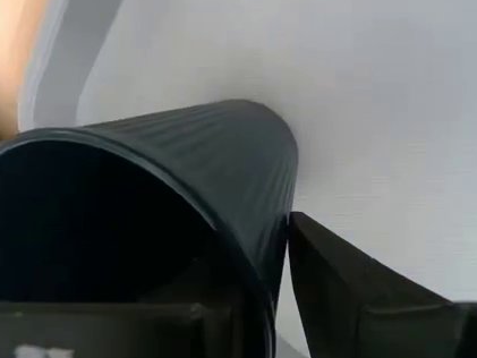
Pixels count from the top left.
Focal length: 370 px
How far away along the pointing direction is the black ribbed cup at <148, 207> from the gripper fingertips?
0.029 metres.

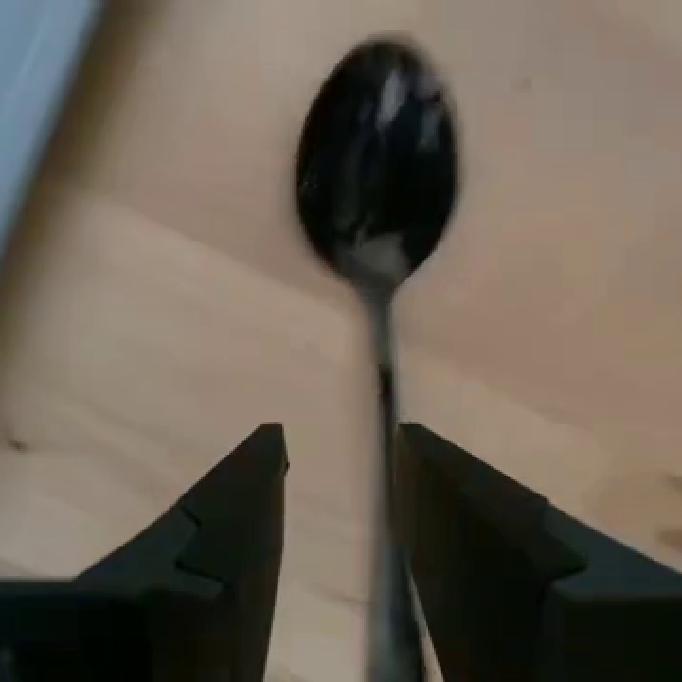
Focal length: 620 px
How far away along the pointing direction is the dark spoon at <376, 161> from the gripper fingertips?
0.050 metres.

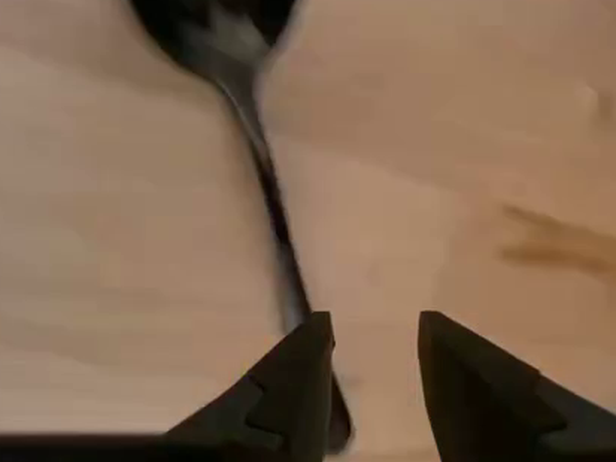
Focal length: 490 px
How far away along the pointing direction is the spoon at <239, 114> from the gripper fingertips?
0.023 metres.

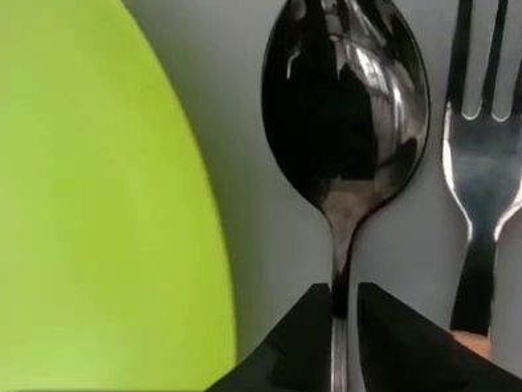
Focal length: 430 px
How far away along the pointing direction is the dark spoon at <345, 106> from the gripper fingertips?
0.006 metres.

